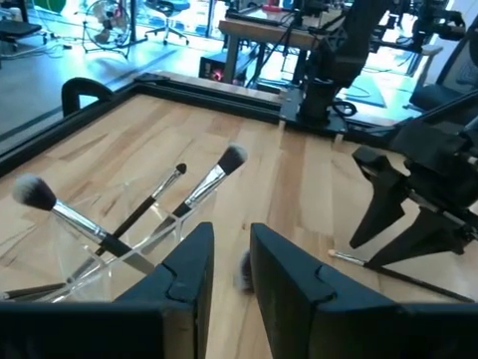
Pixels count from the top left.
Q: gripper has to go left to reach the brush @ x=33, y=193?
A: Yes.
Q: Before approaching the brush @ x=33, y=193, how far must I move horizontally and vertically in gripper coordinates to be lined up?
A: Left by 5.0 in, down by 1.1 in.
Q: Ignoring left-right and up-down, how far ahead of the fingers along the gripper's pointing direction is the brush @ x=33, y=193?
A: 4.2 in.
